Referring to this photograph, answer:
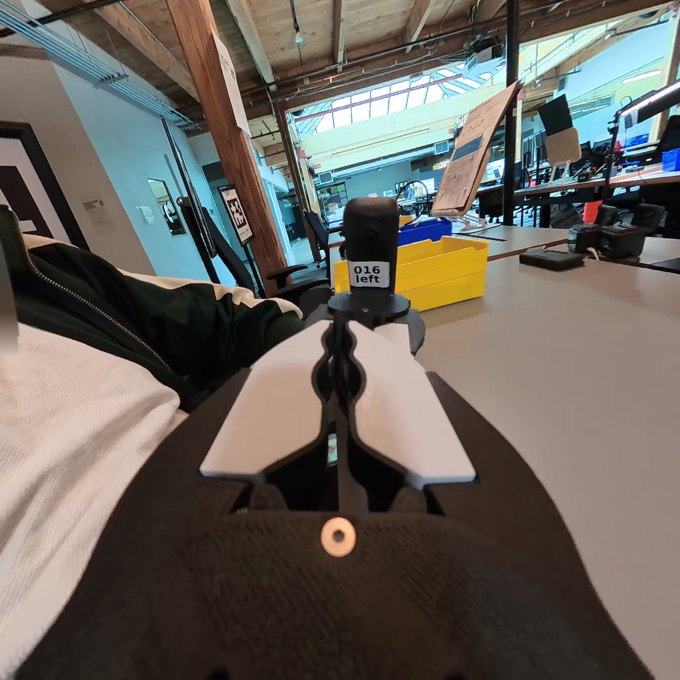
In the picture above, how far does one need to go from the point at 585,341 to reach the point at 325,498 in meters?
0.369

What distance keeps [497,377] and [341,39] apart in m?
5.718

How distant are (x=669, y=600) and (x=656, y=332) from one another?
1.068 feet

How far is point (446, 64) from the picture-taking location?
496.4 cm

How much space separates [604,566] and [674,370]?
0.783 ft

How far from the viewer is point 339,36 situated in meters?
4.037

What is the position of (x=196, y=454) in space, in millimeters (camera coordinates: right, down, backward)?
(-34, 27, -68)

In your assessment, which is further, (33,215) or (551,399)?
(33,215)

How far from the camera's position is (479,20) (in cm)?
453.2

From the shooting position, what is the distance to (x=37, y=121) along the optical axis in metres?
2.914

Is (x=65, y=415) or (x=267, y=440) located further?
(x=65, y=415)

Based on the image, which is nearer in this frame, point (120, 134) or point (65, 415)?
point (65, 415)

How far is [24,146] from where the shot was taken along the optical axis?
1.766 feet

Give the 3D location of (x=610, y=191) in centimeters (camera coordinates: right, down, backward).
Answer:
(175.6, -96.7, -185.3)

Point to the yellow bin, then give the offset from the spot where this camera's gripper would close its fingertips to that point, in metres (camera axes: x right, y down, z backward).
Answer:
(441, 268), offset (0.188, -0.124, -0.379)

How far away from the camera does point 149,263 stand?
361.8cm

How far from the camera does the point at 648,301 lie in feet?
1.355

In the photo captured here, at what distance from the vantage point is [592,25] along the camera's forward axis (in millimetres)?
4722

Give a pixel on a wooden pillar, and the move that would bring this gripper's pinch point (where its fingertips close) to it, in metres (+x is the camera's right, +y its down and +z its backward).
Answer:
(228, 140), offset (-0.635, -1.130, -1.478)
